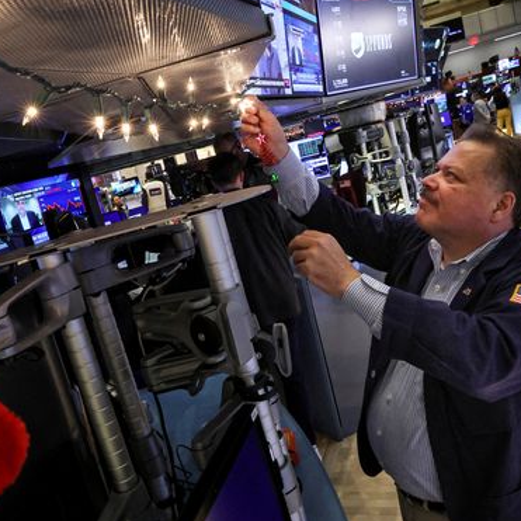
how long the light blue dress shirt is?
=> 2.6 feet.
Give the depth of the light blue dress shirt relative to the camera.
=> 4.6 feet.
